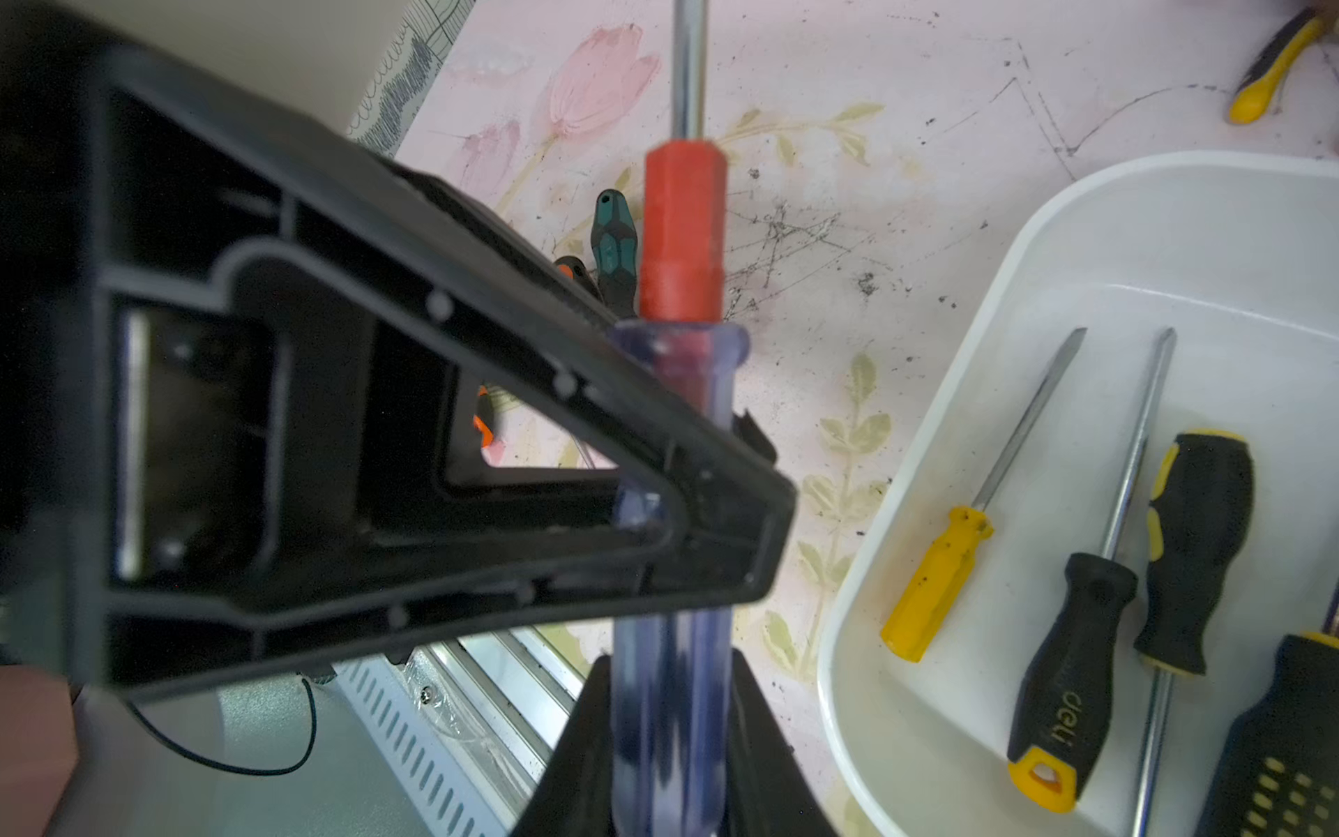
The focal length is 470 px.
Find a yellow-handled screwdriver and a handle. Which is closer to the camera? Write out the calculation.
Yellow-handled screwdriver: pixel (927, 600), depth ≈ 20.4 cm
Handle: pixel (1062, 713), depth ≈ 17.1 cm
Depths: 17.1 < 20.4
Closer to the camera: handle
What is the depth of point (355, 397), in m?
0.06
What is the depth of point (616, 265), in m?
0.32
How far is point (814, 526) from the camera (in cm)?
24.9
